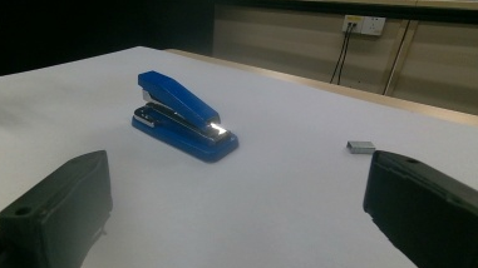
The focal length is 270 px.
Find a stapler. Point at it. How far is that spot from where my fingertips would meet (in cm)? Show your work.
Where the fingertips would meet: pixel (233, 158), depth ≈ 11.2 cm
Stapler: pixel (176, 118), depth ≈ 29.8 cm
Forward = object depth − fingertip depth = 29.8 − 11.2 = 18.6 cm
Right of the fingertips ≈ -4.7 cm
Down from the fingertips ≈ -3.3 cm
Straight-line distance = √(forward² + right² + down²) = √(18.6² + (-4.7)² + (-3.3)²) = 19.5 cm
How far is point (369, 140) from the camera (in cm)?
30.0
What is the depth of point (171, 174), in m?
0.251
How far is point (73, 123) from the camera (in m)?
0.339
